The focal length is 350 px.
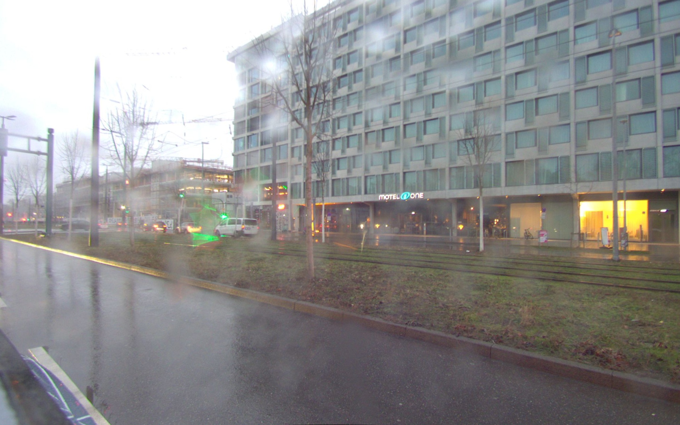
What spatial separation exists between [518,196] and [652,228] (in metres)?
10.3

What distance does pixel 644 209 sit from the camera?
29537 millimetres

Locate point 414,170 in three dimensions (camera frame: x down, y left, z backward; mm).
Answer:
(-4582, -9335, -41192)

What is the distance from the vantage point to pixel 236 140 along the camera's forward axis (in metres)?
69.5

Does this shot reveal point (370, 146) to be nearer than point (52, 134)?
No

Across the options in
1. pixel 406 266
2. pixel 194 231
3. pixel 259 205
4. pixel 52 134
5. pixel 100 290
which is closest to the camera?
pixel 100 290

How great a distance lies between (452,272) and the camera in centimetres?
893

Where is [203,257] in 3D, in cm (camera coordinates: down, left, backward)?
(168, 495, -1336)

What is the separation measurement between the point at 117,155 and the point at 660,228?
3840cm

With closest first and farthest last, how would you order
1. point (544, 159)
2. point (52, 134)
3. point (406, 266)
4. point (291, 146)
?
point (406, 266) → point (52, 134) → point (544, 159) → point (291, 146)

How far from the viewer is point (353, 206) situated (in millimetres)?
49918

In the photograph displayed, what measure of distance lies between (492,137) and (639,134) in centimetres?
2108

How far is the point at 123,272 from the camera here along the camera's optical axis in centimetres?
978

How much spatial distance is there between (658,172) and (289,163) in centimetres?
4321

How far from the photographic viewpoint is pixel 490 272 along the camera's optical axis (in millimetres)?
8714

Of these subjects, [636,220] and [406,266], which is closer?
[406,266]

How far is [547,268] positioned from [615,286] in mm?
2927

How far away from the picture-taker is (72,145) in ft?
69.3

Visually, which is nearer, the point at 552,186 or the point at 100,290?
the point at 100,290

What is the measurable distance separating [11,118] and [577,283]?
5158 cm

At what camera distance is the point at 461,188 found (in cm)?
3790

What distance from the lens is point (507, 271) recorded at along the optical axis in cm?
892

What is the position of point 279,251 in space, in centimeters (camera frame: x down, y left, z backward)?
(168, 240, -1528)
